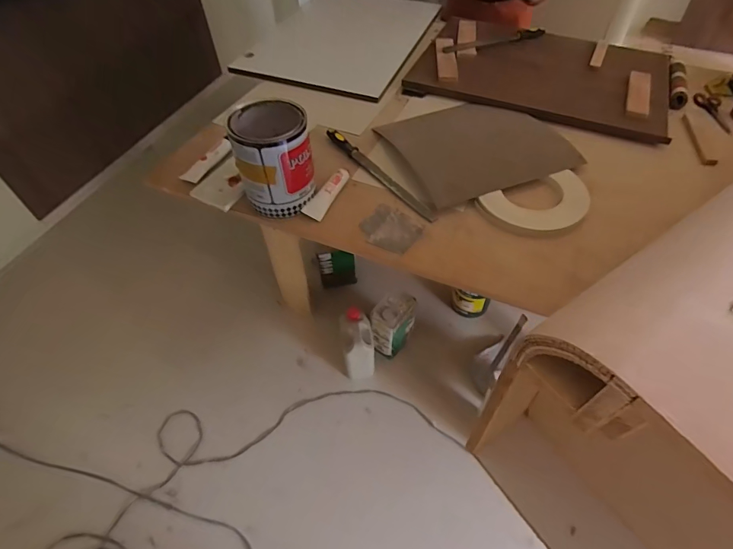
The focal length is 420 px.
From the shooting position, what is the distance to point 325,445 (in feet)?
4.63

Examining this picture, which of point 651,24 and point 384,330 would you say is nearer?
point 384,330

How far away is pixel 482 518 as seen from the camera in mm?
1256

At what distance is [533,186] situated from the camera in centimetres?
99.0

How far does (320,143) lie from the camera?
1.08 m

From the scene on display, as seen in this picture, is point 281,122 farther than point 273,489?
No

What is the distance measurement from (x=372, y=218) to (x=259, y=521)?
3.237ft

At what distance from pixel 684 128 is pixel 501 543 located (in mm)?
1287

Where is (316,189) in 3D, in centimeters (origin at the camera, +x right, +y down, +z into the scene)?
(-11.4, -19.7, 99.3)

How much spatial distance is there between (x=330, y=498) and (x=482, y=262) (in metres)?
0.94

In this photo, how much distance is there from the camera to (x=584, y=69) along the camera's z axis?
1289 millimetres

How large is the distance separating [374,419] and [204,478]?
55.6 cm

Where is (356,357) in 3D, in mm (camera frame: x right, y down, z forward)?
(-29, 272, 1405)

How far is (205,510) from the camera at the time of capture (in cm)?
130.4

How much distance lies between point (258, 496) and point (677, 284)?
1.33 meters

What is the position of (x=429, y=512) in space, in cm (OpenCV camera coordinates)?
(20.0, 74.5, 131.5)

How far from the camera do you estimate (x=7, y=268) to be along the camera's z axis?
1.71 metres

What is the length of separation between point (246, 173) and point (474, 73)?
0.81m

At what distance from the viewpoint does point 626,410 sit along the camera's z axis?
323 mm

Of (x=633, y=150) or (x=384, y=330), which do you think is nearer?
(x=633, y=150)

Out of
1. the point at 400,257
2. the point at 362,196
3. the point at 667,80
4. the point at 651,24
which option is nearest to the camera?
the point at 400,257

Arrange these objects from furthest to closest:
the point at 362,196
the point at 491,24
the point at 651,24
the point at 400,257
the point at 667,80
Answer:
the point at 651,24 → the point at 491,24 → the point at 667,80 → the point at 362,196 → the point at 400,257

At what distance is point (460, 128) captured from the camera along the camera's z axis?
3.683 feet
